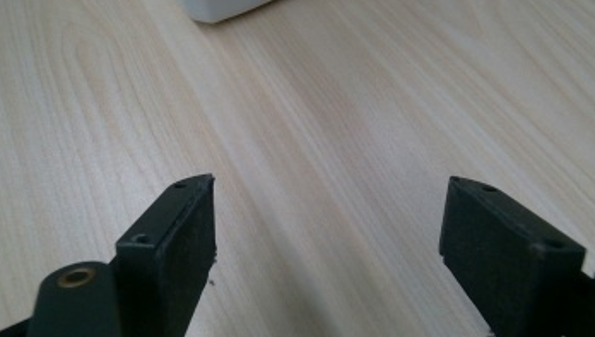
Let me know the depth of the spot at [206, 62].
The camera is 17.4cm from the spot at [206, 62].
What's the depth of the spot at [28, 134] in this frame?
The depth is 15.9cm.
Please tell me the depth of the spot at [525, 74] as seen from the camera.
About 17.4cm.
